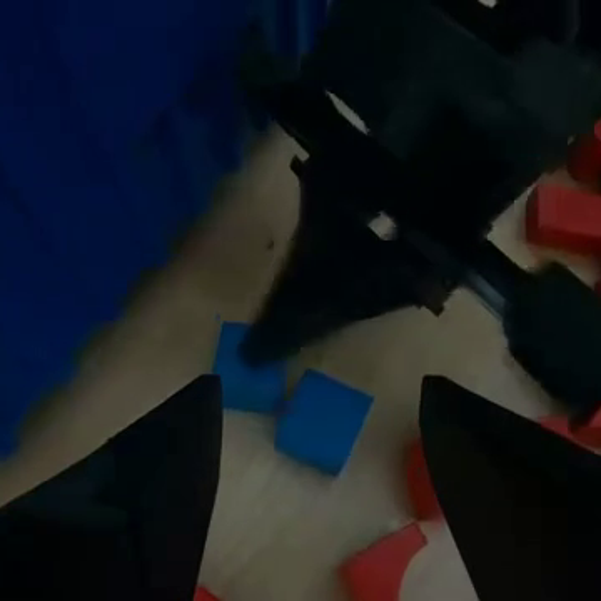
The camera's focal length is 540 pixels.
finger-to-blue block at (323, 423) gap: 0.11 m
